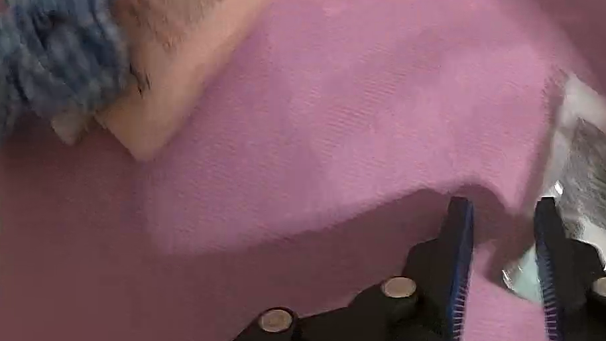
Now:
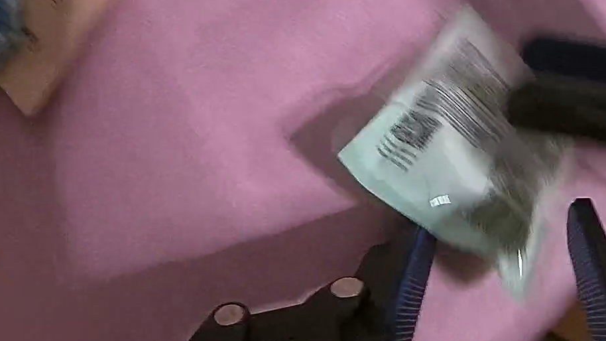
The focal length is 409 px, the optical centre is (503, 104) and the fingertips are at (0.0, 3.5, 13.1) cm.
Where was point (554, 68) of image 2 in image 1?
out of view
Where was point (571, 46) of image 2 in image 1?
out of view
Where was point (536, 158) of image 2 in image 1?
out of view
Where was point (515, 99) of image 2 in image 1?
out of view
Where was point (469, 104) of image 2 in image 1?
[595, 167]
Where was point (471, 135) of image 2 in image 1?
[600, 197]
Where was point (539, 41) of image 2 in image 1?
out of view
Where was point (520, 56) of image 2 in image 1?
out of view
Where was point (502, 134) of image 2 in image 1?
out of view
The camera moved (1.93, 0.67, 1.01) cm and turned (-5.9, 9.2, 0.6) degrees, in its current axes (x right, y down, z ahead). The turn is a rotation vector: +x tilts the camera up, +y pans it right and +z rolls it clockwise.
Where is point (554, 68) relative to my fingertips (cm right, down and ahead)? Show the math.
Same point in image 1: out of view, so can't triangulate
Depth ~ 17.4 cm
Right of the camera = (x - centre x) * depth / focal length = (554 - 503) * 17.4 / 409 = 2.2 cm
Down from the camera = (y - centre y) * depth / focal length = (68 - 104) * 17.4 / 409 = -1.5 cm
From the fingertips = (right, down, depth) - fingertips = (2.2, -1.5, 17.4) - (0.0, 3.5, 13.1) = (2.2, -5.0, 4.3) cm
Between the fingers? no
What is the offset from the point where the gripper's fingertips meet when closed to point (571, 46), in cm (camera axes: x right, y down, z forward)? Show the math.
Same point in image 1: out of view, so can't triangulate
Depth ~ 17.0 cm
Right of the camera = (x - centre x) * depth / focal length = (571 - 503) * 17.0 / 409 = 2.8 cm
Down from the camera = (y - centre y) * depth / focal length = (46 - 104) * 17.0 / 409 = -2.4 cm
From the fingertips = (right, down, depth) - fingertips = (2.8, -2.4, 17.0) - (0.0, 3.5, 13.1) = (2.8, -5.9, 3.9) cm
Between the fingers? no
